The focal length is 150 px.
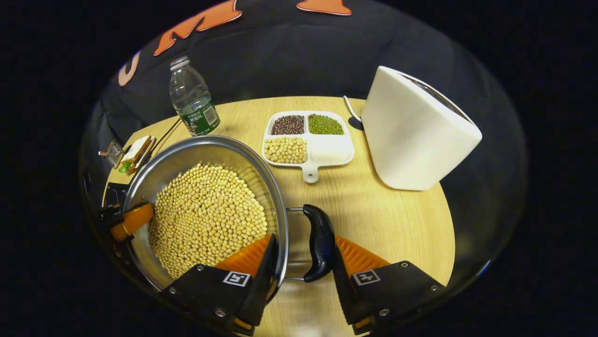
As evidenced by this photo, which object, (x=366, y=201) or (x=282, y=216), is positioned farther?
(x=366, y=201)

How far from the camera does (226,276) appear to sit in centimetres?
6.5

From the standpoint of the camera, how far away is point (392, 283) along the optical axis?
0.051 metres

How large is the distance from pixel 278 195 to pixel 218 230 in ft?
0.362

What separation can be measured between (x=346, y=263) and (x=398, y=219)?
18.6 cm

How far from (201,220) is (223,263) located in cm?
12.6

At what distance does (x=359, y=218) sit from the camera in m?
0.215

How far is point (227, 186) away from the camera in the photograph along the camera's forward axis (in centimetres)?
20.8

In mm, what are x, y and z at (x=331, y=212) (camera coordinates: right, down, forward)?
(53, 49, 220)

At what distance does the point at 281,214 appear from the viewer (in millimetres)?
126

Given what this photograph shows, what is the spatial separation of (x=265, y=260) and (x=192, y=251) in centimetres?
13.8

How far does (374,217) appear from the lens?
8.43 inches

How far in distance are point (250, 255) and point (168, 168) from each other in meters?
0.208

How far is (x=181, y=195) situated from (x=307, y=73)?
54.0 centimetres

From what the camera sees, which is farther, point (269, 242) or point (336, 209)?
point (336, 209)

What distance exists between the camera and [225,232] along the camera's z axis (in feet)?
0.563

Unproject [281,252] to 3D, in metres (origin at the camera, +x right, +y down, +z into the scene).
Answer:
(-0.012, 0.063, 0.111)

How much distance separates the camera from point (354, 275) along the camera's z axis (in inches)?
2.64

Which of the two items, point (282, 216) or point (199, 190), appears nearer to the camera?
point (282, 216)

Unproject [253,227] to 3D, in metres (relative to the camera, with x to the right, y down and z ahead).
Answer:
(-0.052, 0.061, 0.177)

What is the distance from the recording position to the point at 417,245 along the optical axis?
7.14 inches
